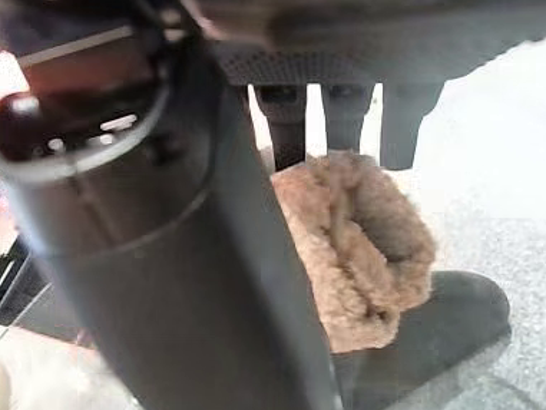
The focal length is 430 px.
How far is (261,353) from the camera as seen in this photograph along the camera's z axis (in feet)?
0.261

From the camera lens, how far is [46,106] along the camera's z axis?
6.0 centimetres

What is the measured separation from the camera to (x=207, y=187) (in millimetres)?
62

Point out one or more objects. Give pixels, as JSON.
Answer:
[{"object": "fuzzy cloth", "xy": [353, 247]}]

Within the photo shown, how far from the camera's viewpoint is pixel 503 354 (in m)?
0.451

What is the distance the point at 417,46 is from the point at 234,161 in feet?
0.108

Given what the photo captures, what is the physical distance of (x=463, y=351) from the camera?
0.471m

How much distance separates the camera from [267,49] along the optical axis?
6.9 centimetres

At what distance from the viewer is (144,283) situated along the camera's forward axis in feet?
0.207

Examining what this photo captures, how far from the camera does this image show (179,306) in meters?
0.067

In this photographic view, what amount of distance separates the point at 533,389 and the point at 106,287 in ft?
1.589

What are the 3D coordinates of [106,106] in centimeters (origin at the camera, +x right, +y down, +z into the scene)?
(-2.2, -1.3, 6.0)

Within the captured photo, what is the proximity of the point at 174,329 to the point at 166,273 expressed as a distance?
11 millimetres

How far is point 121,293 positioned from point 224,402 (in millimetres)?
34

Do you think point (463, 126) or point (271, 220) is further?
point (463, 126)

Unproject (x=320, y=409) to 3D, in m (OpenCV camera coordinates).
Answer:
(0.011, 0.047, 0.099)

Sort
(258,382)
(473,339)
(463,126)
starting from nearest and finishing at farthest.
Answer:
(258,382), (473,339), (463,126)

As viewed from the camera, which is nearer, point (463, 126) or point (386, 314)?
point (386, 314)
